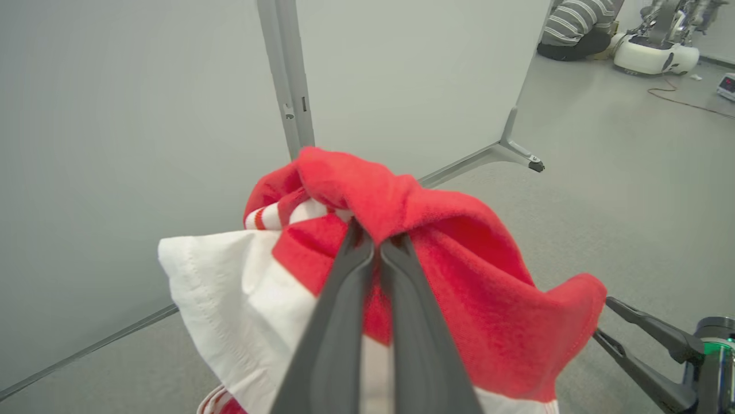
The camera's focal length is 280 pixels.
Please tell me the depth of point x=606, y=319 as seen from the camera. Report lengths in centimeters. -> Approx. 35.8 centimetres.
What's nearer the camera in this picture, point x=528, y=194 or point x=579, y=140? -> Point x=528, y=194.
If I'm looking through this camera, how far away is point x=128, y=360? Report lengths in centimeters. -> Approx. 32.5 centimetres.
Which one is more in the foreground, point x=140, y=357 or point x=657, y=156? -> Point x=140, y=357.
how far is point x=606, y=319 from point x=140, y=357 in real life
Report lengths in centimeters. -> Approx. 59.4 centimetres.
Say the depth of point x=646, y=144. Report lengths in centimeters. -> Approx. 133.2 centimetres.
